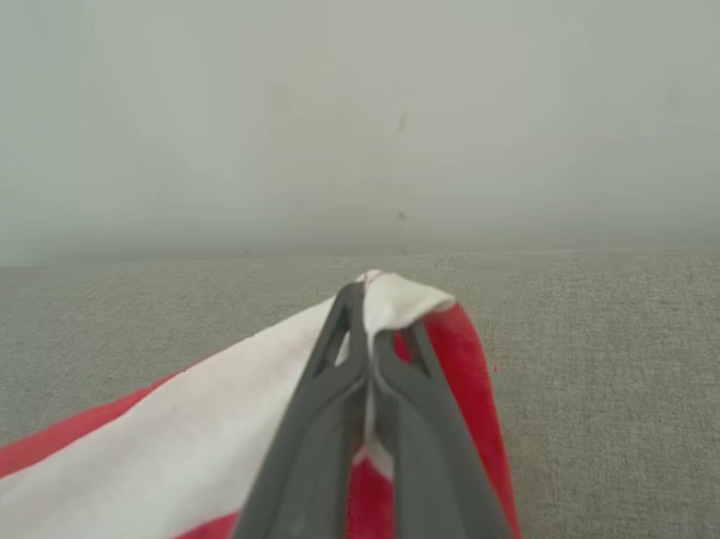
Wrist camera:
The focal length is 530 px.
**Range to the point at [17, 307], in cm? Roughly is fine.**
The point at [17, 307] sits about 37 cm away.

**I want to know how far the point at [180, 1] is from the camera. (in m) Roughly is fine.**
0.38 m or so.

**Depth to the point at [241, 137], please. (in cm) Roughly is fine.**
It's roughly 45 cm from the lens.

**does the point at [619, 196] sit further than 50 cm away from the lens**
No

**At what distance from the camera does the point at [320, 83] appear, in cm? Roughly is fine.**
Estimated at 39 cm.

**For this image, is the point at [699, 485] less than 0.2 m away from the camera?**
Yes

